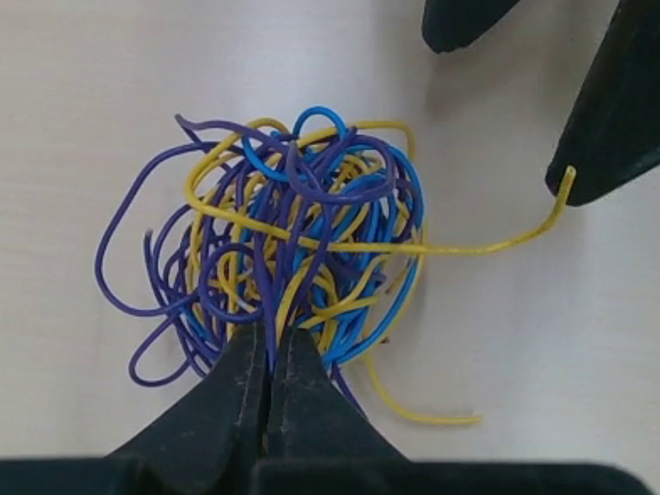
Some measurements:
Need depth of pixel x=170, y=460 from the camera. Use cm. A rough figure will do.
Pixel x=170, y=460 sits about 7cm away.
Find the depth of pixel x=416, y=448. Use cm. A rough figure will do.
Pixel x=416, y=448 sits about 21cm away.
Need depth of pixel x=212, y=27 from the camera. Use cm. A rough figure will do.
Close to 23cm.
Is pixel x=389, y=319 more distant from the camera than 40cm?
nope
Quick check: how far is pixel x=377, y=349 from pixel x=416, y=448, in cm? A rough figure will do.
3cm or so.
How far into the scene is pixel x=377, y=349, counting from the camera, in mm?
About 215mm.
